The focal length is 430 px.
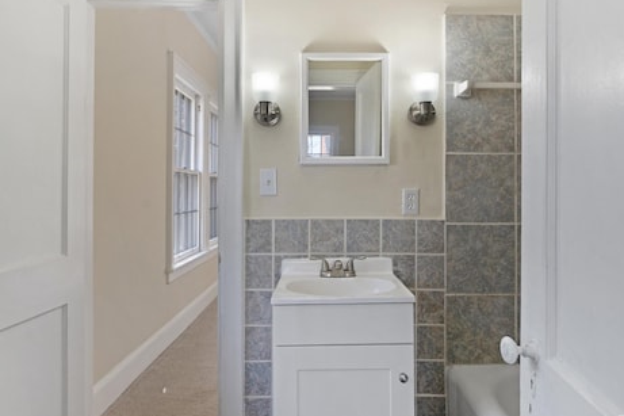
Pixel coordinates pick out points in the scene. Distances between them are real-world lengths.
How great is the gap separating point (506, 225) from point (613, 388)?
148cm

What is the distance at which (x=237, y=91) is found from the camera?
1.93 m

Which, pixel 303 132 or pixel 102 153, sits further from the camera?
pixel 102 153

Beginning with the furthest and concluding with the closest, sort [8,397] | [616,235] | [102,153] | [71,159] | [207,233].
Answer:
[207,233], [102,153], [71,159], [8,397], [616,235]

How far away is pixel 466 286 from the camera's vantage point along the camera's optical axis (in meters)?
1.97

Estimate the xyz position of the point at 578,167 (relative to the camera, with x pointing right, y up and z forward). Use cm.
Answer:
(41, 6, 66)

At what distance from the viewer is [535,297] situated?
797 mm

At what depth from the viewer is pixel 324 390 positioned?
1.56m

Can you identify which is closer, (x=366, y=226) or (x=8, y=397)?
(x=8, y=397)

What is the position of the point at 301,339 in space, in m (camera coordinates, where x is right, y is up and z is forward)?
(-0.04, -0.47, 1.57)

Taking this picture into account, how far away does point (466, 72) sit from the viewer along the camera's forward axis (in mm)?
1952

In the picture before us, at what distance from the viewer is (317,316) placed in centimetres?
157

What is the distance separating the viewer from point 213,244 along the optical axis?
4.91 m

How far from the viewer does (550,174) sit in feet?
2.41

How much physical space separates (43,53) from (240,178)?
2.88 ft

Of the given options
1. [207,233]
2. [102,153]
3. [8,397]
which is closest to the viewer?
[8,397]

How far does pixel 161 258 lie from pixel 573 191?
3.15 metres

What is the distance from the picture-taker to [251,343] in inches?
77.4

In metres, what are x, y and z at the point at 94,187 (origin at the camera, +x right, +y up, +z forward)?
(-1.17, 0.11, 2.36)

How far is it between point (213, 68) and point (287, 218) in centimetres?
350

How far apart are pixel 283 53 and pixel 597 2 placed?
60.9 inches

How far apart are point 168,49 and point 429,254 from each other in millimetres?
2704

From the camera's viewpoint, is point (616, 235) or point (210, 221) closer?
point (616, 235)
